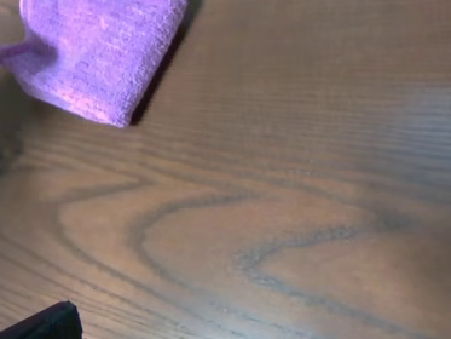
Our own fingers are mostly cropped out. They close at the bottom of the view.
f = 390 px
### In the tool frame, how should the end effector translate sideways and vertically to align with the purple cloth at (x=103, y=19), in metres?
0.143m to the left, 0.067m up

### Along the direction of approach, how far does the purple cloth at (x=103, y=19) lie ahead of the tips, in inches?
~11.5in

